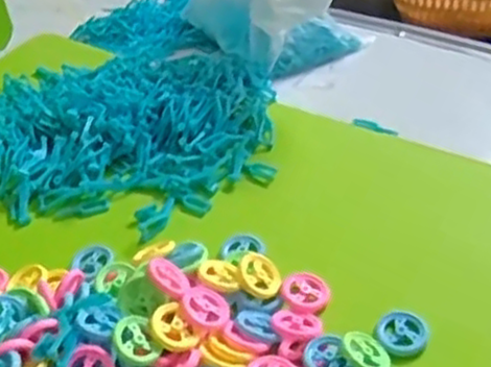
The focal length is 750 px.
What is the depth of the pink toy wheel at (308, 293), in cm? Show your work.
Edges: (280, 293), (331, 293)
True size ≈ 3.2 cm
Size in the image = 331 - 280 = 51 px
Depth = focal length × true size / size in the image = 750 × 3.2 / 51 = 47.1 cm
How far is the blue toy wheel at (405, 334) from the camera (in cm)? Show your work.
Edges: (373, 334), (430, 334)
True size ≈ 3.3 cm
Size in the image = 430 - 373 = 57 px
Depth = focal length × true size / size in the image = 750 × 3.3 / 57 = 43.4 cm
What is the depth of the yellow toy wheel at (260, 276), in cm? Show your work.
Edges: (260, 253), (260, 299)
True size ≈ 2.9 cm
Size in the image = 299 - 253 = 46 px
Depth = focal length × true size / size in the image = 750 × 2.9 / 46 = 47.3 cm
